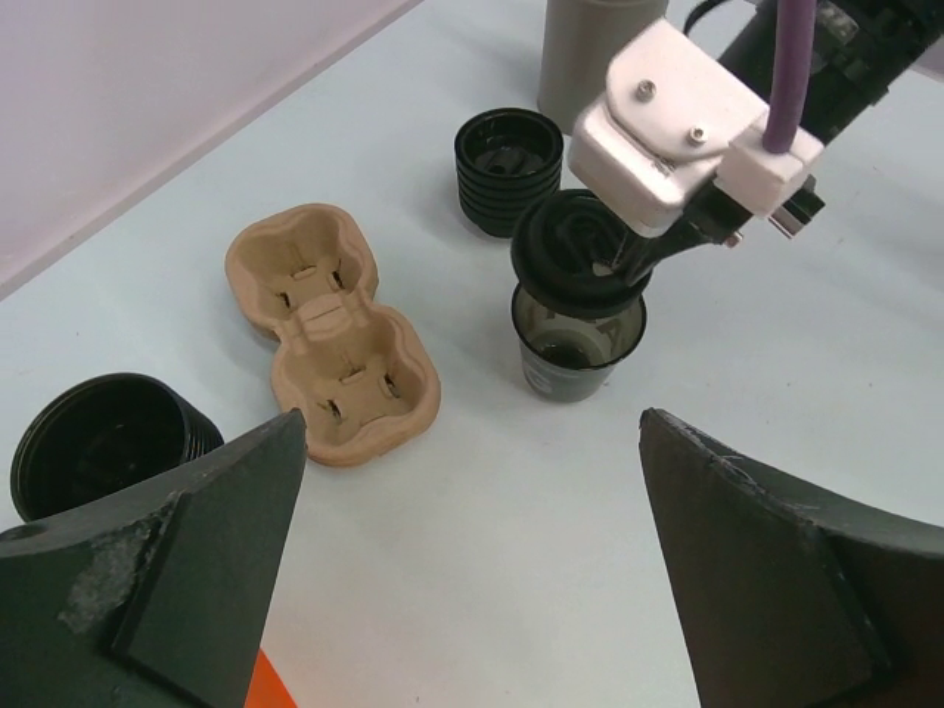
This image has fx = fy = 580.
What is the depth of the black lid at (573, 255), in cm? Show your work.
True span ≈ 8.6 cm
Edge pixels: (526, 210), (627, 305)
Span in the image = √((627 − 526)² + (305 − 210)²) = 139 px
Depth = focal length × true span ÷ span in the image = 580 × 8.6 ÷ 139 = 35.9 cm
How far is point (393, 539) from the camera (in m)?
0.403
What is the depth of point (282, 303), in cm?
46.1
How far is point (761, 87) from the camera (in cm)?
21.6
